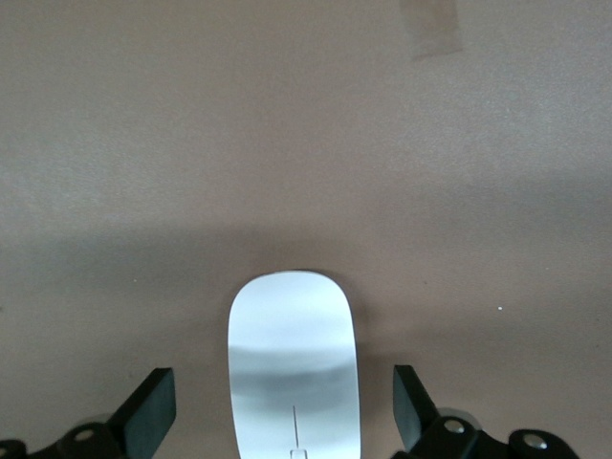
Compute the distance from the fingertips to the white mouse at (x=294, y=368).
Approx. 0.7 cm
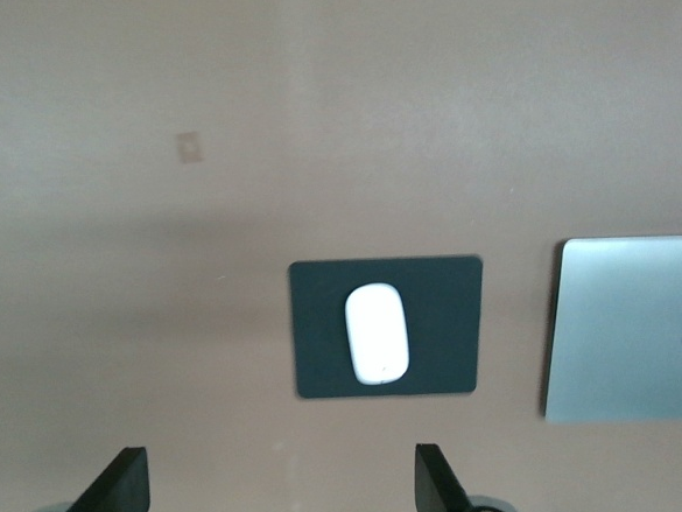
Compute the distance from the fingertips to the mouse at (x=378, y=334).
Approx. 34.0 cm
